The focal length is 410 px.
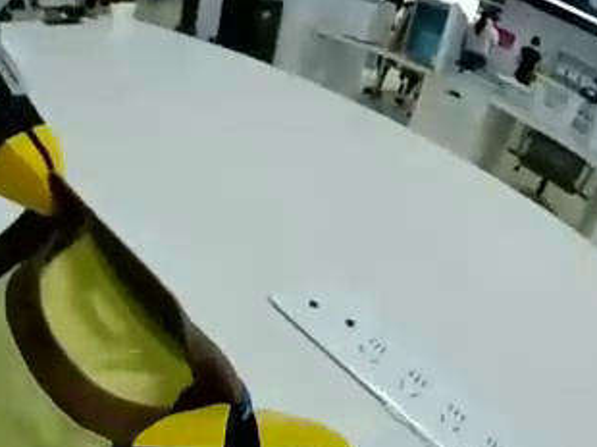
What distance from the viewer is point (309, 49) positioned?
8.839 feet

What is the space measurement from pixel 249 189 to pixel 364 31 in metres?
2.148

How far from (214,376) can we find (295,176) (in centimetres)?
40.9

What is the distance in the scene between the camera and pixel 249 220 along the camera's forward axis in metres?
0.410

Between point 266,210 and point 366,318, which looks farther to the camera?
point 266,210

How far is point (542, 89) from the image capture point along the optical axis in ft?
5.606

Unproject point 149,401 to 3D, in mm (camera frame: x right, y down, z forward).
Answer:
(-53, 66, 133)

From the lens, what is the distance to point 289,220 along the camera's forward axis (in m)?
0.429

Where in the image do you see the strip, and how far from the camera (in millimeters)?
(415,390), 279 millimeters

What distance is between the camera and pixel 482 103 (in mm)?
1883

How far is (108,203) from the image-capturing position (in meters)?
0.377

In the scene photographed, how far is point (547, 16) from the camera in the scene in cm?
491.3

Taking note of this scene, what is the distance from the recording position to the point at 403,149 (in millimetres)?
724

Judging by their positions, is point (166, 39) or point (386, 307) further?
point (166, 39)

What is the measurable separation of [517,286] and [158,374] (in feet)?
1.417

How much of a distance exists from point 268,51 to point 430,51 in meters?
1.109

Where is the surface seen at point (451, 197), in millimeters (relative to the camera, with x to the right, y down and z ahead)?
(237, -40, 599)
